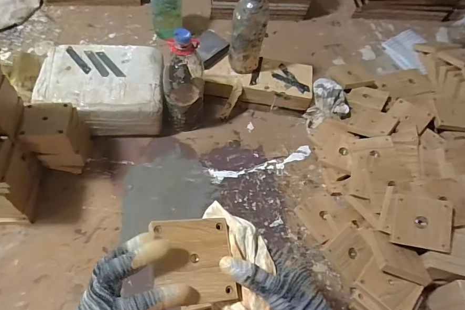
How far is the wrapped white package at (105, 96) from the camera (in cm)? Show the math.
Endpoints: (31, 94), (163, 94)
True size ~ 30.0 cm
Apparent size = 163 - 31 = 132 px
Focal length ~ 330 px
Distance = focal length * true size / apparent size = 330 * 30.0 / 132 = 75.0 cm
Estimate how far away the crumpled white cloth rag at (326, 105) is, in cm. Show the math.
Endpoints: (303, 116), (345, 98)
True size ~ 11.1 cm
Apparent size = sqrt((345 - 303)**2 + (116 - 98)**2) = 46 px
Distance = focal length * true size / apparent size = 330 * 11.1 / 46 = 79.6 cm
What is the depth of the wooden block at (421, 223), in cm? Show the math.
Endpoints: (390, 223), (453, 223)
True size ~ 10.4 cm
Apparent size = 453 - 390 = 63 px
Distance = focal length * true size / apparent size = 330 * 10.4 / 63 = 54.5 cm
